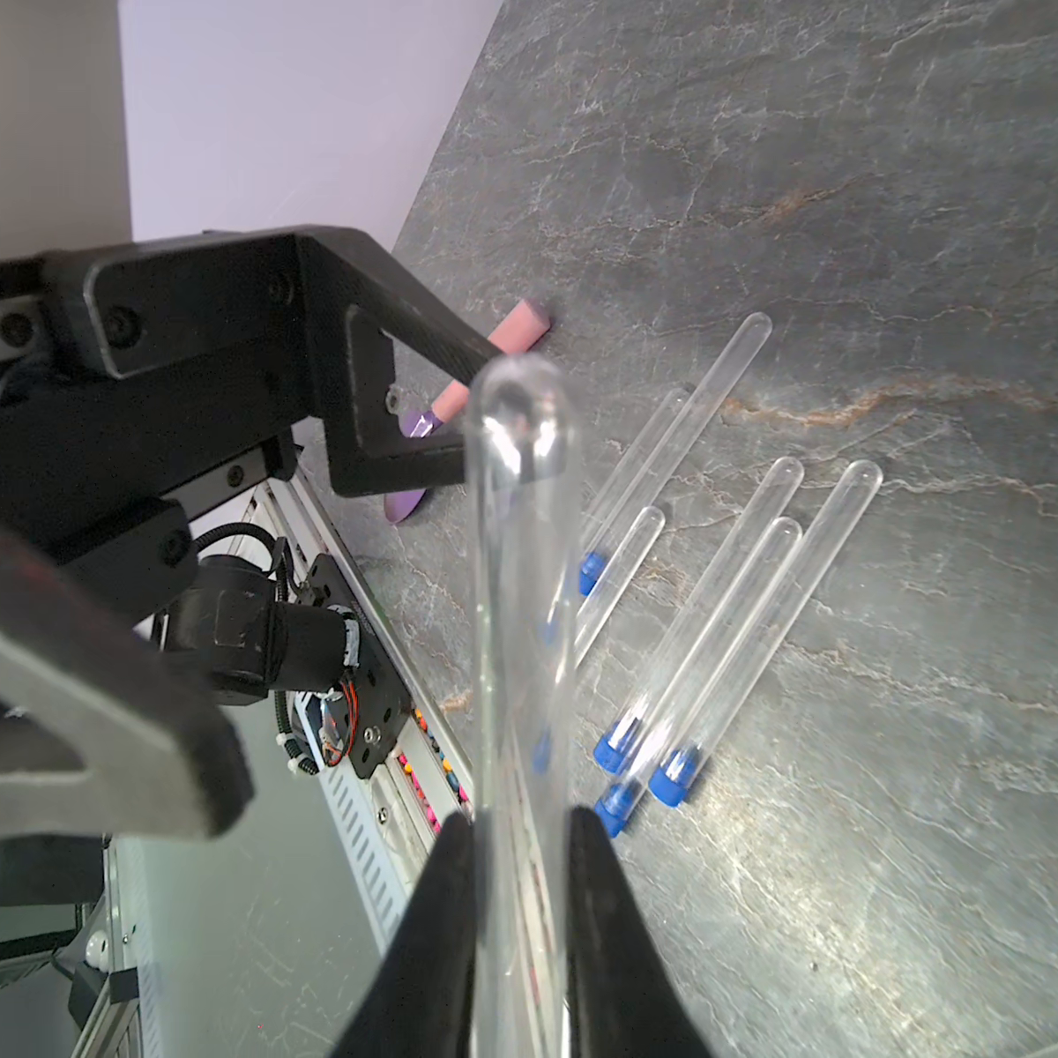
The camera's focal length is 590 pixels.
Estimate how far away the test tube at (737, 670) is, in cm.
23.9
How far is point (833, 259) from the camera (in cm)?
27.5
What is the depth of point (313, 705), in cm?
47.6
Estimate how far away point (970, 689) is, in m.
0.206
